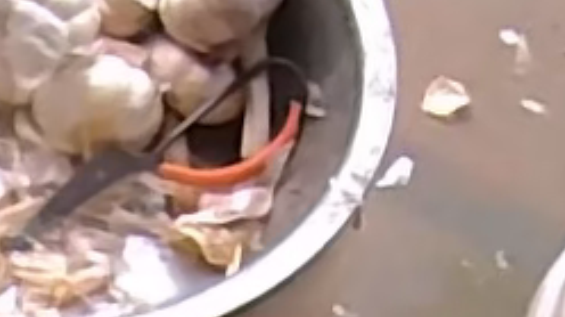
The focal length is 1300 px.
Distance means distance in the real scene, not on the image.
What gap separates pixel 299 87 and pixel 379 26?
0.06 meters

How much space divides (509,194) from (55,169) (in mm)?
472

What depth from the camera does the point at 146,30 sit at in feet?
2.08

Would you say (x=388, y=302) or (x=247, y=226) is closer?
(x=247, y=226)

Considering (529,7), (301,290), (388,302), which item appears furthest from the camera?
(529,7)

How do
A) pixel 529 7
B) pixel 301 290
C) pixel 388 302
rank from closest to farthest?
pixel 301 290, pixel 388 302, pixel 529 7

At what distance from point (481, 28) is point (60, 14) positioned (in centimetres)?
57.8

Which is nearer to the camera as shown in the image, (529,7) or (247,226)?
(247,226)

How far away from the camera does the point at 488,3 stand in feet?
3.70

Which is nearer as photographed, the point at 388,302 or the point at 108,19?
the point at 108,19

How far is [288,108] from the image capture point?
2.074ft

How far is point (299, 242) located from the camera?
514 mm

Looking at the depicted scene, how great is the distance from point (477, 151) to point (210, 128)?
43.6 cm

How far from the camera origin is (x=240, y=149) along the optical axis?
63.0 centimetres

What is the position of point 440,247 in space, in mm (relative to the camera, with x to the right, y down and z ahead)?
(116, 65, 968)

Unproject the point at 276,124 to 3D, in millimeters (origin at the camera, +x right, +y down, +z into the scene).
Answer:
(-3, -17, 633)

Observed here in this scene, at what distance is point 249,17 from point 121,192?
0.10m

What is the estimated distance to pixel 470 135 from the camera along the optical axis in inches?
40.95

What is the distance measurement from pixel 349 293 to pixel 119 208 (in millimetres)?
358

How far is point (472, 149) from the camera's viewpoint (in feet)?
3.38

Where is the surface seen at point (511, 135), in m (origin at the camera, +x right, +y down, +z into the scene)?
(0.179, -0.018, 1.041)

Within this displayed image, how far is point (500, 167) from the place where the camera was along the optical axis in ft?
3.35

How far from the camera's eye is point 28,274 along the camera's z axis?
59.3 cm
